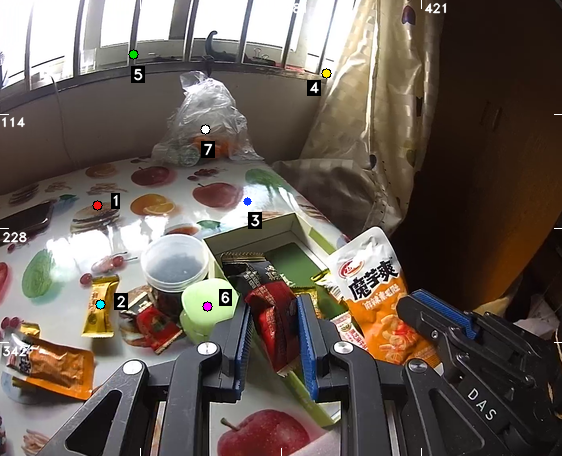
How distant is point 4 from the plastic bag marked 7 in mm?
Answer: 485
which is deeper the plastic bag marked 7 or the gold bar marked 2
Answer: plastic bag
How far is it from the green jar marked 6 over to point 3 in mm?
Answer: 263
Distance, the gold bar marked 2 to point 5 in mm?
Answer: 540
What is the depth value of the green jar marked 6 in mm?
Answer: 189
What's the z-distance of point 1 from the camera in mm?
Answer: 343
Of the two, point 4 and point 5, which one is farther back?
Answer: point 4
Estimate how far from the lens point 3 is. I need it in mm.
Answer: 427
